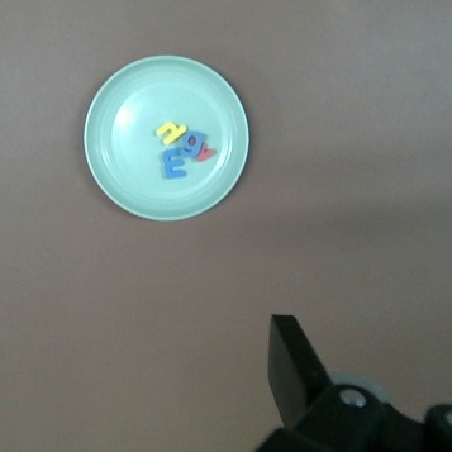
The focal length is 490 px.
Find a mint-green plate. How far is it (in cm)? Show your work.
Pixel: (157, 90)
Edges: (84, 138), (248, 138)
Size in pixels = 248 - 84 = 164 px
Real size ~ 20.1 cm
Distance from the camera = focal length * real size / size in pixels = 490 * 20.1 / 164 = 60.1 cm
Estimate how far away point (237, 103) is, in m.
0.595
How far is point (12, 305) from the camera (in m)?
0.641
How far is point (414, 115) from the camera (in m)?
0.618
